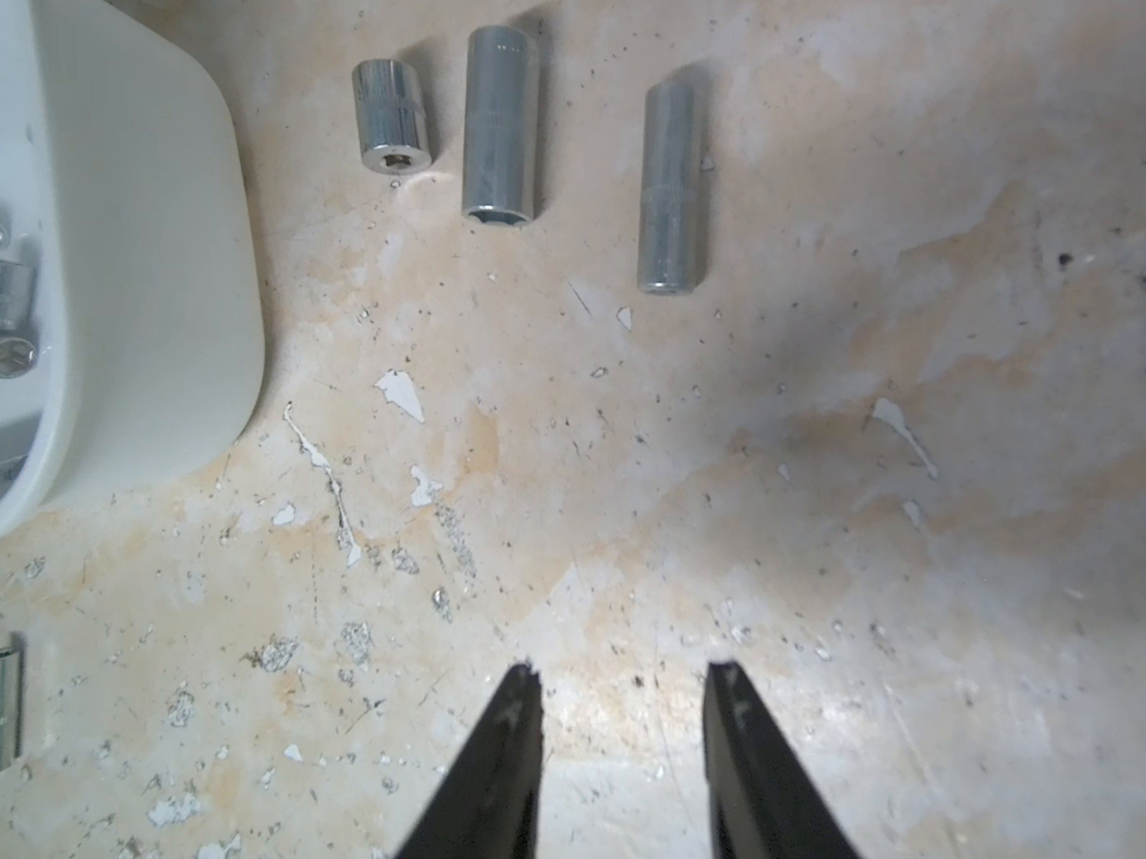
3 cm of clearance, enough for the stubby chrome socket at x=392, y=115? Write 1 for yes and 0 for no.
1

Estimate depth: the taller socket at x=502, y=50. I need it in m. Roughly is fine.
approximately 0.15 m

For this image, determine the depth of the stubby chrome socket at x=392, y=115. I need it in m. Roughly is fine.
approximately 0.16 m

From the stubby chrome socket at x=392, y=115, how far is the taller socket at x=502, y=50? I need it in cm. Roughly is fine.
approximately 4 cm

